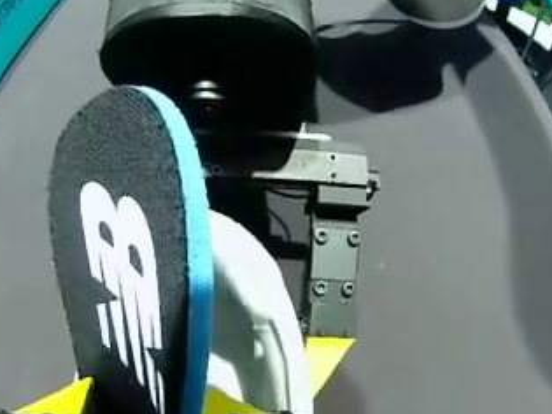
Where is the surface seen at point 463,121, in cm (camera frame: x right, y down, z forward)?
(17.1, -7.6, 29.4)

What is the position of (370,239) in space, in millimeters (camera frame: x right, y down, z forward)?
(60, 19, 228)

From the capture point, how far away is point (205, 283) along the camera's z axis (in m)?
0.07

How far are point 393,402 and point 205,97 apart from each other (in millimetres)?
178

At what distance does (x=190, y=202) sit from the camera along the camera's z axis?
0.220ft

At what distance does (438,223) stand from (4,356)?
11.55 inches

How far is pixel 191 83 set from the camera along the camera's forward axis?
10.2 cm

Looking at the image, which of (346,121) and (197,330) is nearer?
(197,330)

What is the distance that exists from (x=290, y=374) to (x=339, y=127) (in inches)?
8.21

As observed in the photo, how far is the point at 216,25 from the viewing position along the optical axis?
0.274 ft

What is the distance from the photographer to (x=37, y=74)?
0.30 meters

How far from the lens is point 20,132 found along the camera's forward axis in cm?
25.8

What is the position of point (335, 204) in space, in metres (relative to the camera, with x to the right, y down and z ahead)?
(0.024, -0.001, 0.145)

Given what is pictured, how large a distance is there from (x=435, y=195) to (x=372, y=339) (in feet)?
0.37

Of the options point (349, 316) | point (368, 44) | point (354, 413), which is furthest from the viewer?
point (368, 44)

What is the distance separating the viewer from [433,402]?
0.18m

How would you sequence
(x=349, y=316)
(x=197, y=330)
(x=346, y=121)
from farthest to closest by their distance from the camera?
(x=346, y=121)
(x=349, y=316)
(x=197, y=330)

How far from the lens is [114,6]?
9.1cm

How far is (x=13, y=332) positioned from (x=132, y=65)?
183mm

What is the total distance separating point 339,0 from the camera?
38.5 cm

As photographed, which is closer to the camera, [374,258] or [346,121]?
[374,258]

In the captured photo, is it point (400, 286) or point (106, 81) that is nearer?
point (400, 286)
